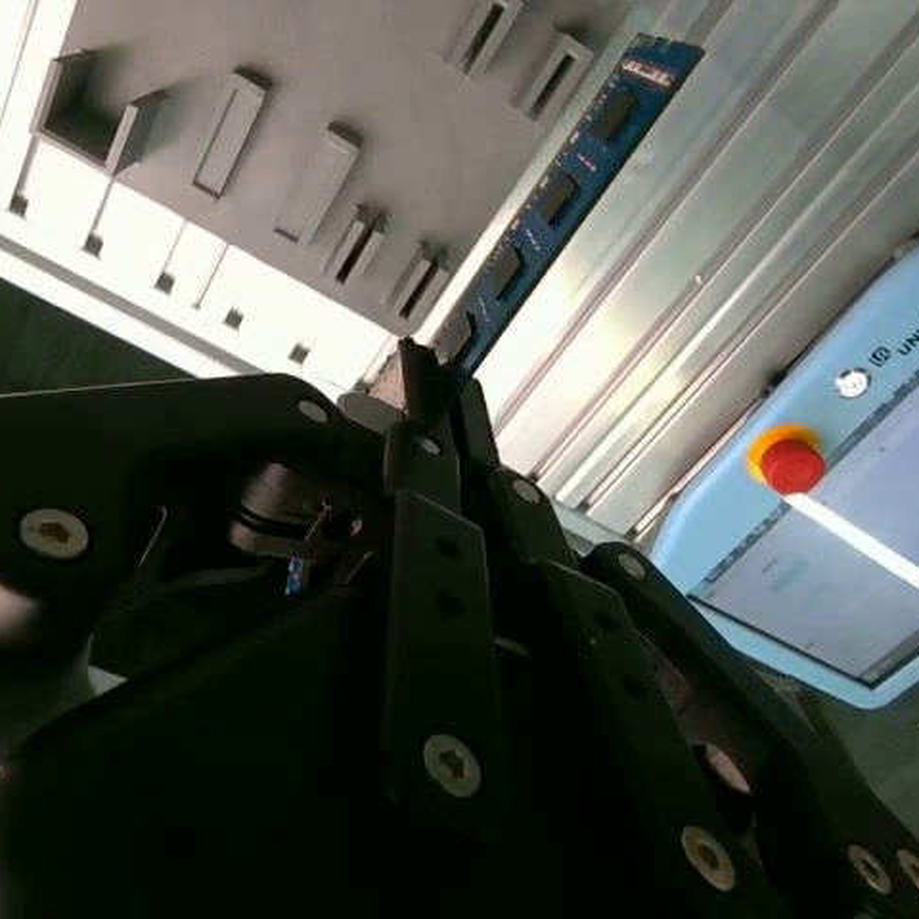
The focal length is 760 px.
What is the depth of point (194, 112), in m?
0.346
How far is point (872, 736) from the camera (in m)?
1.859
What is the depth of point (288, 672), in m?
0.076
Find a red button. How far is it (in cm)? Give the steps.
Position in the image: (793, 468)
Endpoints: (771, 446), (811, 487)
Size in pixels = √((811 - 771)² + (487 - 446)²) = 57 px
Actual size ≈ 2.9 cm
Distance from the camera = focal length × actual size / size in pixels = 760 × 2.9 / 57 = 38.7 cm
